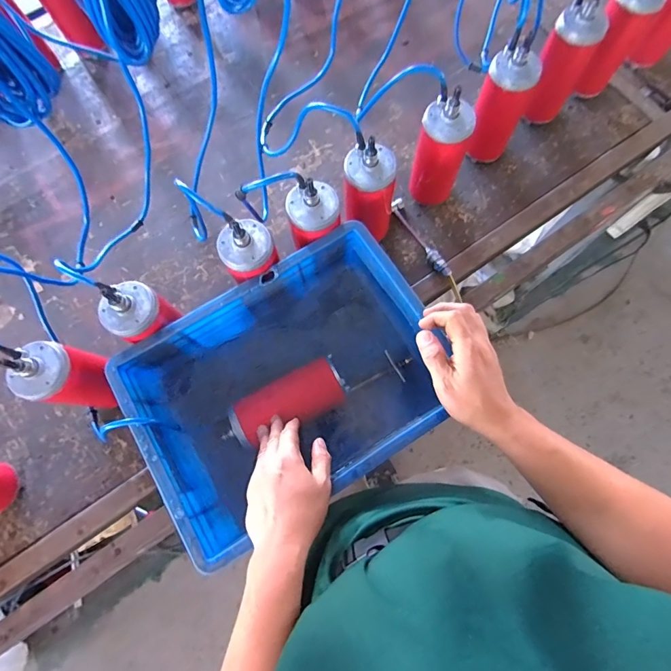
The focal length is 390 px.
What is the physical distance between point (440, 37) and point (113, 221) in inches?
29.45

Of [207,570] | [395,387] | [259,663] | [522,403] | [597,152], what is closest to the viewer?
[259,663]

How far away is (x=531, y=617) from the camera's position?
22.8 cm

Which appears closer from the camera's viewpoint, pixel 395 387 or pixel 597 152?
pixel 395 387

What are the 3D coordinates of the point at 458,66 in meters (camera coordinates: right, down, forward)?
(0.242, -0.527, 0.756)

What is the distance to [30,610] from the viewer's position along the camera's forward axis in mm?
567

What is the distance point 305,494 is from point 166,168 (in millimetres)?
664

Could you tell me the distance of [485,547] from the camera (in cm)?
32.7

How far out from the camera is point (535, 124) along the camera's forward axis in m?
0.743

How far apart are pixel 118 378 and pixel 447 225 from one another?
1.911ft

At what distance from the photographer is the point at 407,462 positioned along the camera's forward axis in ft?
4.345

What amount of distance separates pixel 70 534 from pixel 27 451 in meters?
0.153

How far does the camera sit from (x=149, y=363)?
542 mm

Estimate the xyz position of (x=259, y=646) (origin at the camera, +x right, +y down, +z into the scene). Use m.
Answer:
(-0.065, 0.267, 0.332)

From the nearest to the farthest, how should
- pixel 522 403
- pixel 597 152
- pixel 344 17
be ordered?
pixel 597 152 → pixel 344 17 → pixel 522 403

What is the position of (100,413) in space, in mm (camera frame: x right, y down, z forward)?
(-379, 125, 621)

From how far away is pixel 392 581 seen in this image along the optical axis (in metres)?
0.327

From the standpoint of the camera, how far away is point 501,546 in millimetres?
328

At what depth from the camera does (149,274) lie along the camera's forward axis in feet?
2.266

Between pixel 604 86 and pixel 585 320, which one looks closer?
pixel 604 86

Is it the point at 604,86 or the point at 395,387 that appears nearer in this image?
the point at 395,387

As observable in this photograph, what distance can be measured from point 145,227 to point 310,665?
69.6 cm

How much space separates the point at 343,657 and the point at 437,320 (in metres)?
0.325
